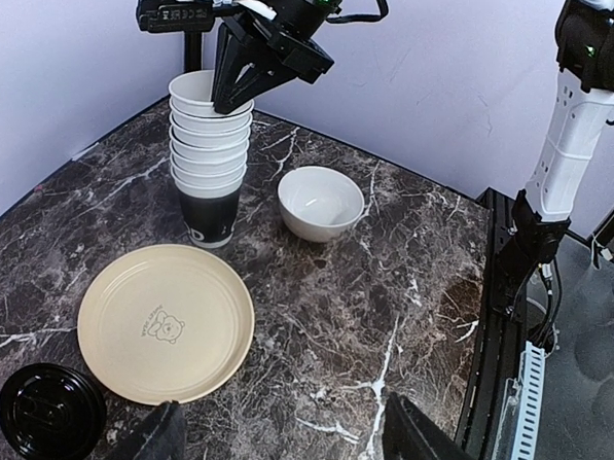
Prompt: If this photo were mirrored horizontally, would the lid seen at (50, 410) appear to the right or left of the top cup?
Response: Right.

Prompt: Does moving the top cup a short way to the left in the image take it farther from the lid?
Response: No.

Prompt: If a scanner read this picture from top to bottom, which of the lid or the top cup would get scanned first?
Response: The top cup.

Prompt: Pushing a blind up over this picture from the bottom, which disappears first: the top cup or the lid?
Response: The lid.

